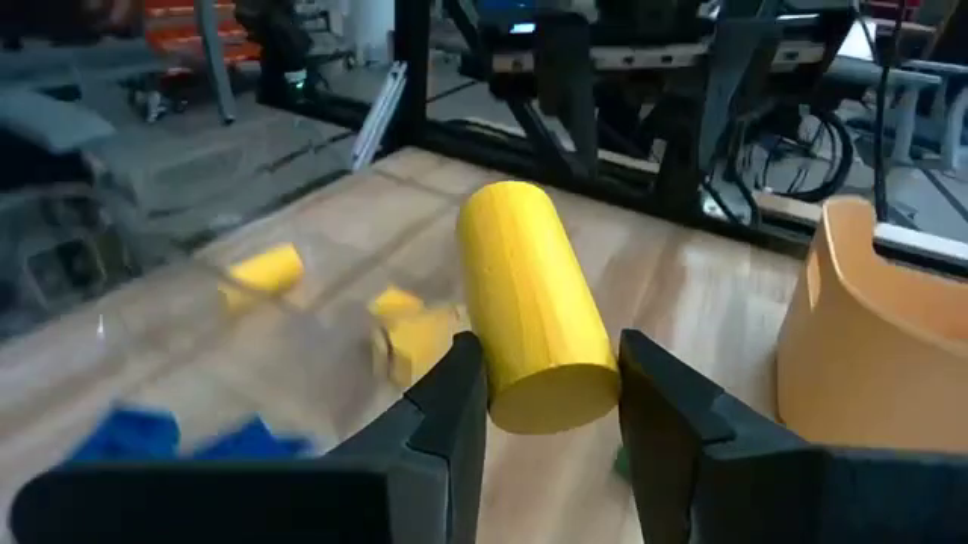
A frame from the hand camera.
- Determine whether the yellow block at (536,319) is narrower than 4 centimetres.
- yes
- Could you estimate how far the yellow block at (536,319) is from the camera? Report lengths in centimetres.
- ~9.3 centimetres
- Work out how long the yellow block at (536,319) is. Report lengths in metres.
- ~0.060 metres
